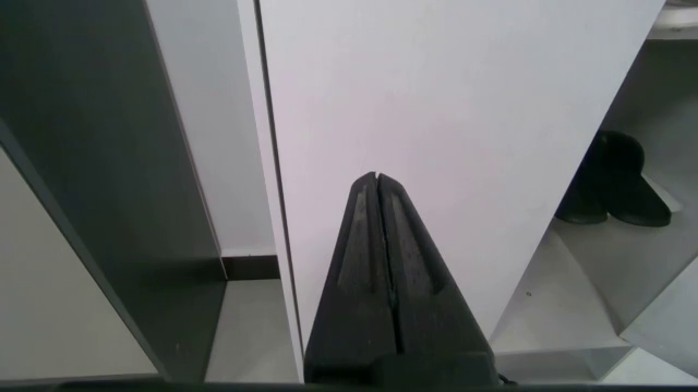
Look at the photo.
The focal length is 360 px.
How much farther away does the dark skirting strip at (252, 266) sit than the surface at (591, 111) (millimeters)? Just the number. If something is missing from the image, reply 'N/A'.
456
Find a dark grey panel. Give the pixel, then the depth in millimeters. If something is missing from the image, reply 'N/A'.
(97, 162), 343 millimeters
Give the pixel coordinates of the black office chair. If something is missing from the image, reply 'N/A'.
N/A
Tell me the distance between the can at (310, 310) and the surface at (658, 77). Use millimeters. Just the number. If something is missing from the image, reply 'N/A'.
N/A
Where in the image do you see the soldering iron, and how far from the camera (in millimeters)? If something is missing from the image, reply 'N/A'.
N/A
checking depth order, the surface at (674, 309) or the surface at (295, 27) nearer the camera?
surface at (295, 27)
